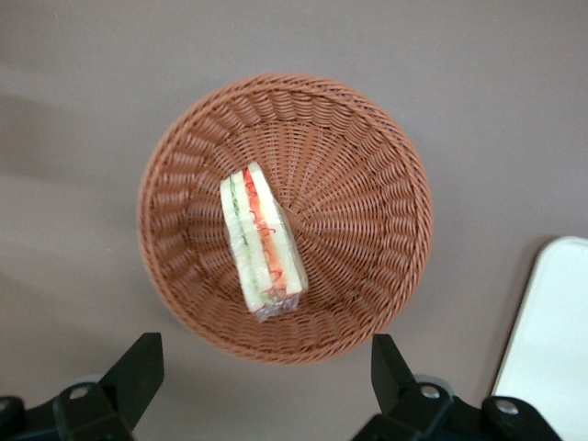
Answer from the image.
The gripper's remaining advance to be level with the cream tray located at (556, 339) is 24.5 centimetres.
